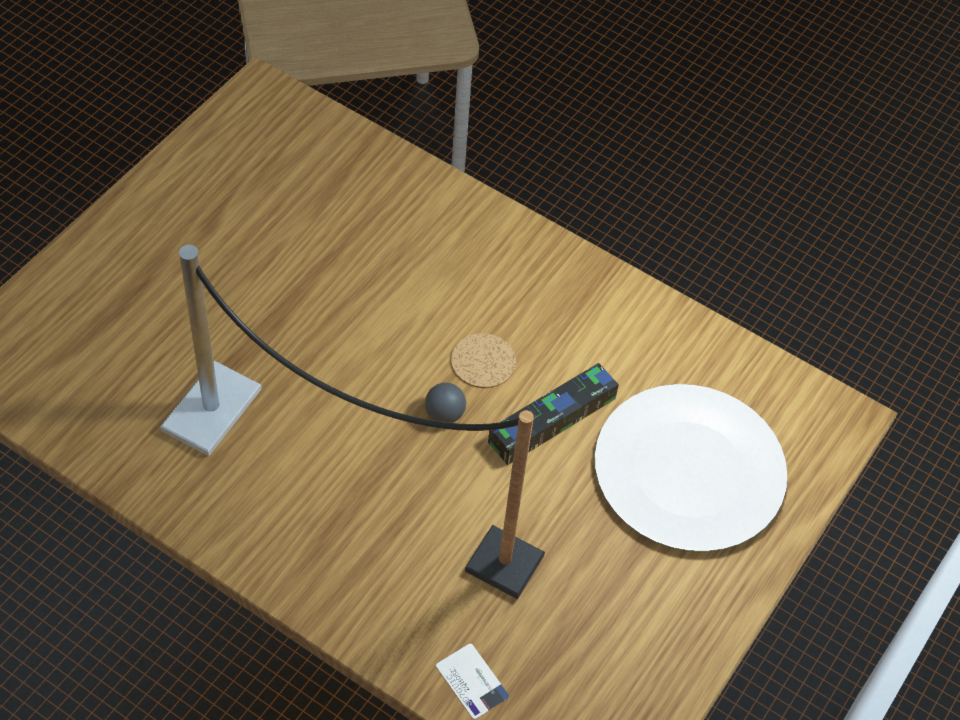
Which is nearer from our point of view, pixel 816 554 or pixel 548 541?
pixel 548 541

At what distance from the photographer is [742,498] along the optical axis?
2.17 m

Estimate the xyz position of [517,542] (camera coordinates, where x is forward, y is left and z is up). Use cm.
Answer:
(210.1, -4.9, -23.7)

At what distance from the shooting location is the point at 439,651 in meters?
2.02

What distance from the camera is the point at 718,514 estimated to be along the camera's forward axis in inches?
84.78

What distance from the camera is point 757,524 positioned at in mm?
2138

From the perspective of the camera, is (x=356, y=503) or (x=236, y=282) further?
(x=236, y=282)

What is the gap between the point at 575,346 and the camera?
2.30m

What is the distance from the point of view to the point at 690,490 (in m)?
2.17

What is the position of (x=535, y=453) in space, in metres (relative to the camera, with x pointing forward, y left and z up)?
(2.197, -0.075, -0.127)

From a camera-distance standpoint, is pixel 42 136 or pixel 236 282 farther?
pixel 42 136

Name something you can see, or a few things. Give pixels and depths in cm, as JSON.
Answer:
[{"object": "box", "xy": [558, 410], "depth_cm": 219.3}, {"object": "card", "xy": [472, 681], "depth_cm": 200.3}]

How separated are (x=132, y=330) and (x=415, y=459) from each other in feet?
1.47

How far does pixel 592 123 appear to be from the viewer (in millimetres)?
3637

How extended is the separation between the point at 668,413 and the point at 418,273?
422mm

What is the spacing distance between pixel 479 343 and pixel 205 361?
0.41 m

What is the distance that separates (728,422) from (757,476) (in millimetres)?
91

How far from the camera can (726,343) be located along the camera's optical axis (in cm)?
231.9
